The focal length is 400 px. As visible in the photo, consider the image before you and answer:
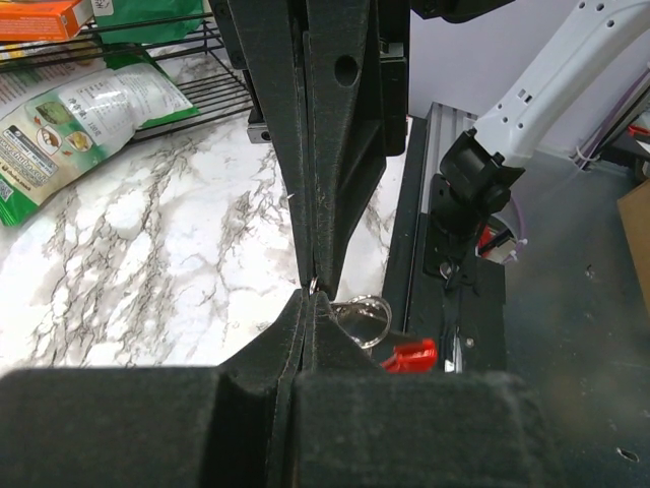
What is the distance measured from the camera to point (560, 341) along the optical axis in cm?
49.9

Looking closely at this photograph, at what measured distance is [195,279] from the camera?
17.93 inches

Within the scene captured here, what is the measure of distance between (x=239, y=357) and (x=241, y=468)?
38 millimetres

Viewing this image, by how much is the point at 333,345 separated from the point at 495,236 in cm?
55.7

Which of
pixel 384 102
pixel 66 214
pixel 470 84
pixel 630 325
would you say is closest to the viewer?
pixel 384 102

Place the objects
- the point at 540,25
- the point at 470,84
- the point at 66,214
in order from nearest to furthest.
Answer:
the point at 66,214
the point at 540,25
the point at 470,84

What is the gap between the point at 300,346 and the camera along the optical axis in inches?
3.58

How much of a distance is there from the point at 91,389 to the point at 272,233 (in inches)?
19.16

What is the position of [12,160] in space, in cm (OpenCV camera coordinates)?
(-34.1, -9.6, 42.5)

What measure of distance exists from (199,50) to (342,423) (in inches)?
31.40

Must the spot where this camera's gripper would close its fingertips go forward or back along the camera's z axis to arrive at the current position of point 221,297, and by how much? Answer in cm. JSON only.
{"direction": "forward", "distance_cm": 30.0}

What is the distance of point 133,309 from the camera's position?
1.378 feet

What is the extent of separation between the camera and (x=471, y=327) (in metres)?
0.485

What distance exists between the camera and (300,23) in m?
0.133

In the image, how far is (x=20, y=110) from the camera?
1.406 ft

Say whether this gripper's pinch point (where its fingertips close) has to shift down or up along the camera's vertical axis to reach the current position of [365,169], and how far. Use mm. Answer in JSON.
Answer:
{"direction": "up", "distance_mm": 55}

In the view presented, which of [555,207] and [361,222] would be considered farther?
[555,207]

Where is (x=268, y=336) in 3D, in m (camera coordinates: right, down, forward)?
(-0.015, 0.021, 0.098)

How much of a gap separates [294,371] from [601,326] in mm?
588

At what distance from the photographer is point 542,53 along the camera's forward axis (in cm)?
39.9

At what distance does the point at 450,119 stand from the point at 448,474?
0.796 m

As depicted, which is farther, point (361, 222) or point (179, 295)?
point (361, 222)

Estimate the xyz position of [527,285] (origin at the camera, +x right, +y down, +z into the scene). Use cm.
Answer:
(27.5, 5.0, 54.5)

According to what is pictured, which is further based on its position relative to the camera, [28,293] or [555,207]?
[555,207]

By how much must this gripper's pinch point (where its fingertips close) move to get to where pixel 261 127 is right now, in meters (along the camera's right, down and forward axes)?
(-0.027, -0.079, 0.048)

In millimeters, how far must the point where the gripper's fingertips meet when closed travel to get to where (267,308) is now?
312

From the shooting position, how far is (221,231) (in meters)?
0.502
